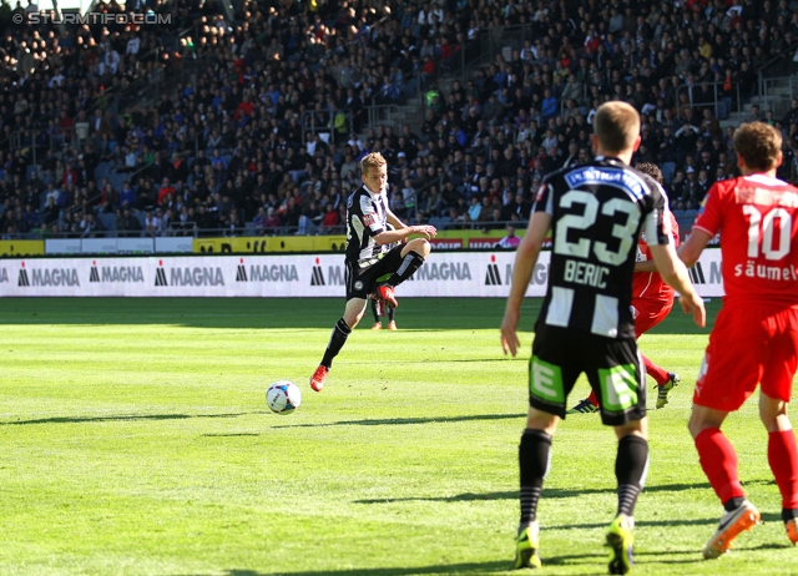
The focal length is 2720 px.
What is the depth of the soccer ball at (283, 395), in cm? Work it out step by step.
Endpoints: (265, 397), (301, 397)
Real size: about 30.3 cm
Apparent size = 301 - 265 = 36 px
Depth = focal length * real size / apparent size = 2720 * 30.3 / 36 = 2289.3 cm
